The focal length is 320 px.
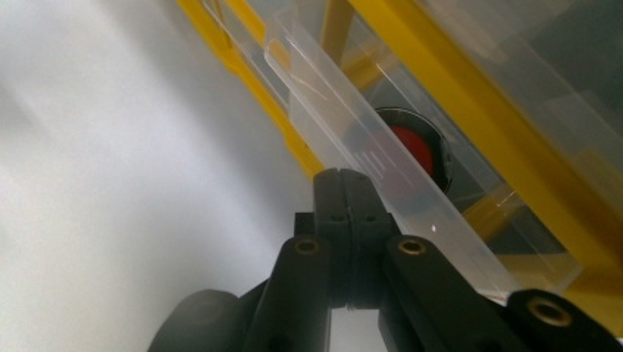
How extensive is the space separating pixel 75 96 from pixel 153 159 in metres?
0.101

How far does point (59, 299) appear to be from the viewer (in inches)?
10.22

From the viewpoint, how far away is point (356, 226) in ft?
0.265

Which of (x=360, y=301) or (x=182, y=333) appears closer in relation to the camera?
(x=182, y=333)

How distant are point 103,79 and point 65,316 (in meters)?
0.214

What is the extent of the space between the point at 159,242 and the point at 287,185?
122 mm

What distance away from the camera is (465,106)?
92 mm

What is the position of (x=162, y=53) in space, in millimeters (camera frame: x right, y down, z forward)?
(-150, -123, 320)

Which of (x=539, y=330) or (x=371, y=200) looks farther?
(x=371, y=200)

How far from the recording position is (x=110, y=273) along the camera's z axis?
267 mm

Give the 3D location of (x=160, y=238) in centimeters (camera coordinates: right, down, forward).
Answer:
(-13.0, 5.5, 27.7)

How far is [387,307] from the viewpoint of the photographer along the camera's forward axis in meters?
0.075

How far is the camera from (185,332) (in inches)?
2.09

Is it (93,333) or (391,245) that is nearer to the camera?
(391,245)

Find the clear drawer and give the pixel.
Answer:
(381, 169)

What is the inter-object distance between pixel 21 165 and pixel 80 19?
0.156 metres

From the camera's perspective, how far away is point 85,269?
0.267 meters

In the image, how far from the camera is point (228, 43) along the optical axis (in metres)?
0.293
